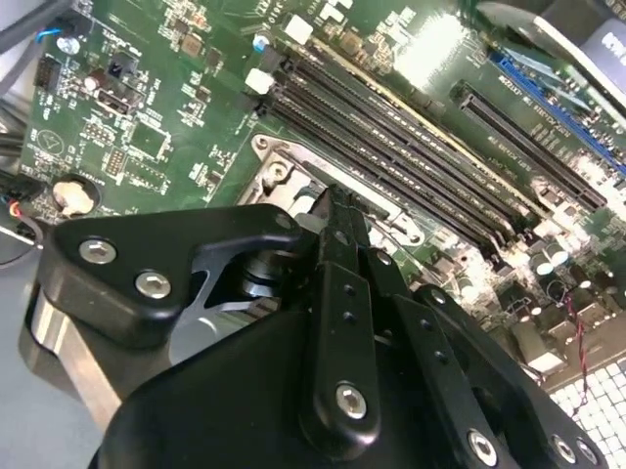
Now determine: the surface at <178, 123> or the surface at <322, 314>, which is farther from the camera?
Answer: The surface at <178, 123>.
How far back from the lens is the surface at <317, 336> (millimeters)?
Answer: Roughly 75 mm.
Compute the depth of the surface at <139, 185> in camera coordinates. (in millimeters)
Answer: Roughly 197 mm.
